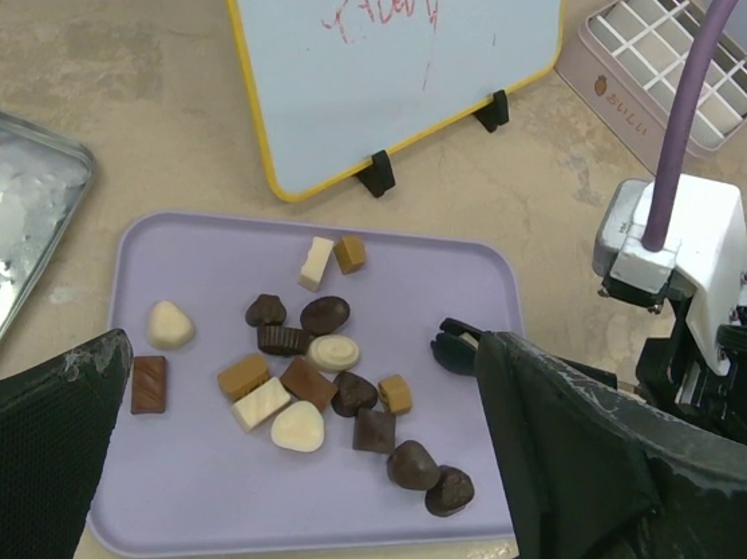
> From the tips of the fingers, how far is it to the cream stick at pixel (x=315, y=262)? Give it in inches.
10.5
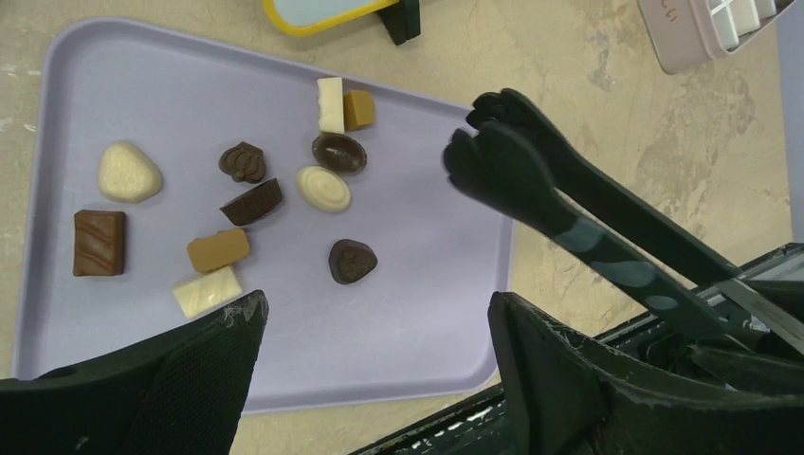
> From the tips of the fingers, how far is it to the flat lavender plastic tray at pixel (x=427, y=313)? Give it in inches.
6.7
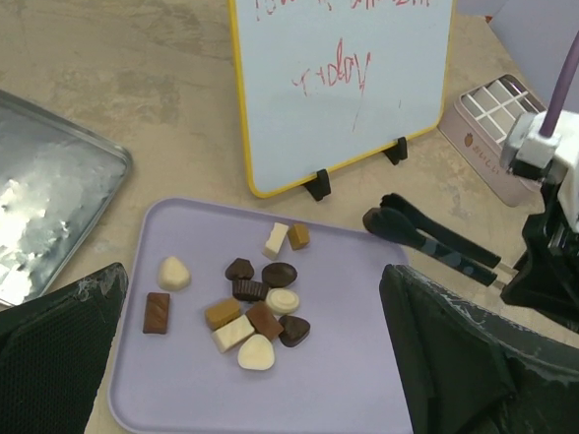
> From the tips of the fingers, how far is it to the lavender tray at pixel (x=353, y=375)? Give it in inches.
12.6
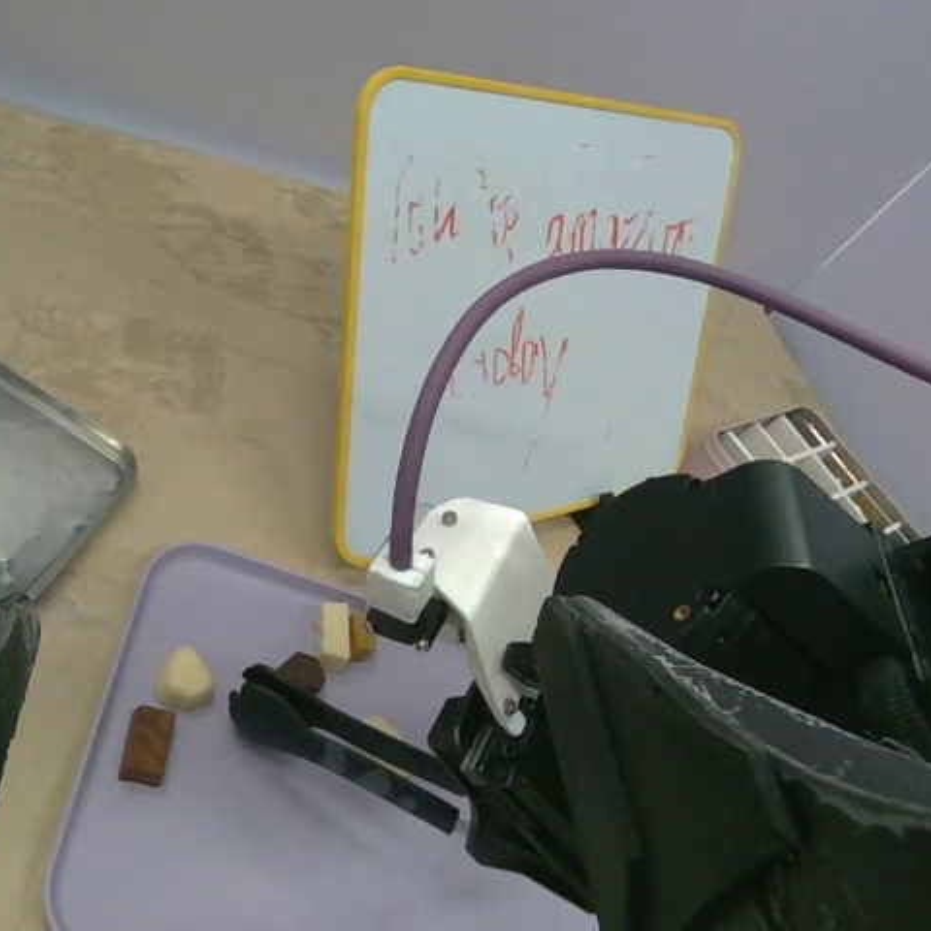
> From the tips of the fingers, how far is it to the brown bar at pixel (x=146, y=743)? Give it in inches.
11.3
